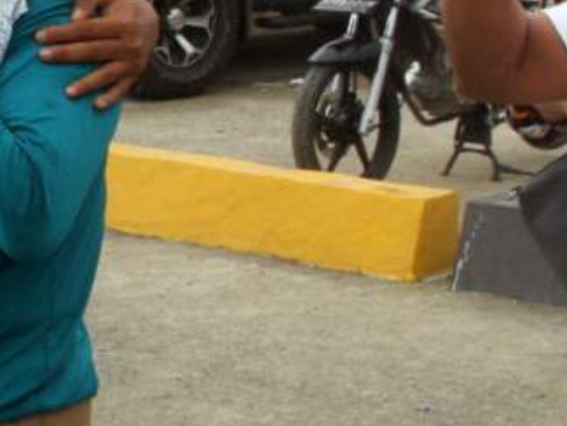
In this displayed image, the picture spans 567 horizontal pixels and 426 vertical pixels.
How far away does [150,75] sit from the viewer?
1135 cm

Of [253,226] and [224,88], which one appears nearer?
[253,226]

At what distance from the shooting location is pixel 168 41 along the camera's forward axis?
1151cm

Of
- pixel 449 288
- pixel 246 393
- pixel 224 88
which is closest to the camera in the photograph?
pixel 246 393

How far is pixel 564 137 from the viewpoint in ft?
31.1

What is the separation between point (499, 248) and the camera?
7111 millimetres

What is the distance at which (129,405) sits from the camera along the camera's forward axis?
19.8 feet

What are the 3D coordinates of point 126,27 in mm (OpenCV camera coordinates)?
(-199, -236, 2775)

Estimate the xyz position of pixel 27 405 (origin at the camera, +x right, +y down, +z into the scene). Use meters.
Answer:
(-0.33, 0.24, 2.80)

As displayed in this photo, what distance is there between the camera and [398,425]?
5.83m

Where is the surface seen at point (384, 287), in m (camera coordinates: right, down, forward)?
(0.33, 0.24, 7.25)

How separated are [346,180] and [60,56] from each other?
4959 mm

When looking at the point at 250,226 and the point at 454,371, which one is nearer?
the point at 454,371

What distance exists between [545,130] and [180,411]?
11.9 ft

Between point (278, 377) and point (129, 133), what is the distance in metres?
4.43

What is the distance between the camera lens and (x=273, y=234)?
766 cm

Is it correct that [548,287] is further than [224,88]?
No

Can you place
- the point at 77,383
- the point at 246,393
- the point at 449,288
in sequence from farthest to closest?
the point at 449,288 → the point at 246,393 → the point at 77,383

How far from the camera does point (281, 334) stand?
6711mm

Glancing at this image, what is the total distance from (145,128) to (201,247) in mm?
2893

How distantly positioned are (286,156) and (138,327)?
3217mm

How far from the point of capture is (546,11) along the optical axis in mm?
2934

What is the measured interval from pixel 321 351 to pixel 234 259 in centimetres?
123
